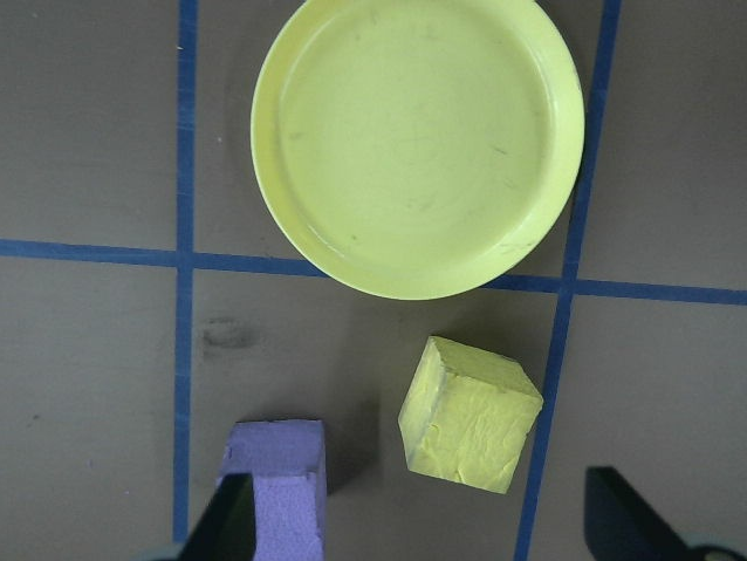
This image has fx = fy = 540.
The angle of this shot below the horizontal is 77 degrees.
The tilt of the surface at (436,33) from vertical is 89 degrees.
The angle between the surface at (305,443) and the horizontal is 89 degrees.
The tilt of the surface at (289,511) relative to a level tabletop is 3 degrees.
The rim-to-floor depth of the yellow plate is 0.015 meters.
